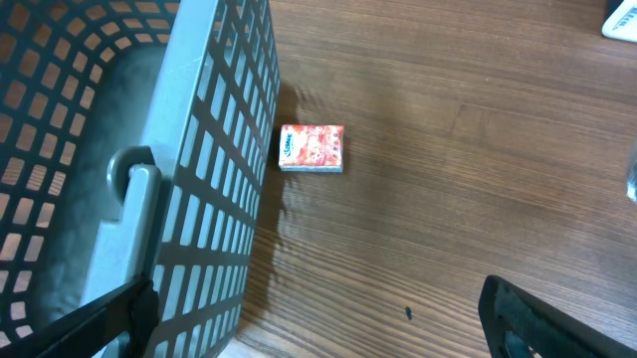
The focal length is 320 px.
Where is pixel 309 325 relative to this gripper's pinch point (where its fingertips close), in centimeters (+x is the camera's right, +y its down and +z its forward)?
(-1.0, 12.2, 24.9)

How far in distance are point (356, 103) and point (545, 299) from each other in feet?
0.992

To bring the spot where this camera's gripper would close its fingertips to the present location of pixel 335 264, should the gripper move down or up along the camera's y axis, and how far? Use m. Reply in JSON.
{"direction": "down", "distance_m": 0.060}

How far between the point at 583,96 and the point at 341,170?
311 millimetres

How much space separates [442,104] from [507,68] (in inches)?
3.93

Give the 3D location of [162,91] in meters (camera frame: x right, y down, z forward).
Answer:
(-0.058, -0.033, 0.120)

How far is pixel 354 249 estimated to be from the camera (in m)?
0.363

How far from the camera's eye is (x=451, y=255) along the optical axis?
1.156ft

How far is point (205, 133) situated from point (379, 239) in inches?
9.98

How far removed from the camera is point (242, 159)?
9.81 inches

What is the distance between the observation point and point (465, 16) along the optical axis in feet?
1.432

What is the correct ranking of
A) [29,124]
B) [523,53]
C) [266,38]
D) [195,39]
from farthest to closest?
[523,53] → [29,124] → [266,38] → [195,39]

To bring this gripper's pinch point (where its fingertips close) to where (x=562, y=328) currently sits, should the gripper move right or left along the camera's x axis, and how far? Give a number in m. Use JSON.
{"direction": "right", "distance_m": 0.050}

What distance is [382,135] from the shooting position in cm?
39.8

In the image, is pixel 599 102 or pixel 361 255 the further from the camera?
pixel 599 102

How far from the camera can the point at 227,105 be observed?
0.194 meters

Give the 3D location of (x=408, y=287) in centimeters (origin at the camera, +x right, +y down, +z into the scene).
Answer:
(9.6, 11.6, 34.7)

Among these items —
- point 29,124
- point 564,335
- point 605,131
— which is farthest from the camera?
point 605,131

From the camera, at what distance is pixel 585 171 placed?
1.197 feet

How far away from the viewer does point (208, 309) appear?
0.213 meters

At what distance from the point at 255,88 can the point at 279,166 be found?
147 mm

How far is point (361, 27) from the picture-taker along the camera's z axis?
446 millimetres

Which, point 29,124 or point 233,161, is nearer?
point 233,161

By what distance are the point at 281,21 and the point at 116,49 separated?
21.9 cm

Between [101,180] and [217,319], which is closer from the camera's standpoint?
[217,319]

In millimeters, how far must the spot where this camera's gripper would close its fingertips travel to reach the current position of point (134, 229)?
59

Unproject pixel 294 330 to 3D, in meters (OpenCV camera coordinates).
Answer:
(-0.027, 0.162, 0.344)
